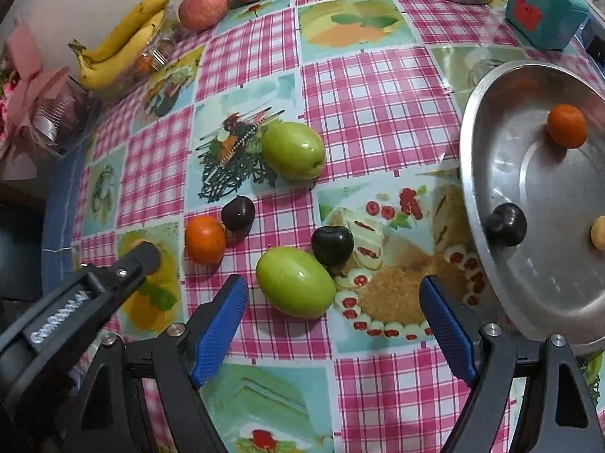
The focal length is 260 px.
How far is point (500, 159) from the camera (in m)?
0.162
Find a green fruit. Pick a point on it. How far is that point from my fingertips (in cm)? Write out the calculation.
Where the fingertips would meet: at (334, 280), depth: about 12.9 cm
Green fruit: at (297, 285), depth: about 13.7 cm
Forward = object depth - fingertip depth = 13.7 - 12.9 = 0.8 cm
Right of the fingertips: about -2.1 cm
Down from the fingertips: about 0.5 cm
Total distance = sqrt(forward^2 + right^2 + down^2) = sqrt(0.8^2 + (-2.1)^2 + 0.5^2) = 2.3 cm
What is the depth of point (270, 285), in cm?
14.0
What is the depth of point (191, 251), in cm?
16.5
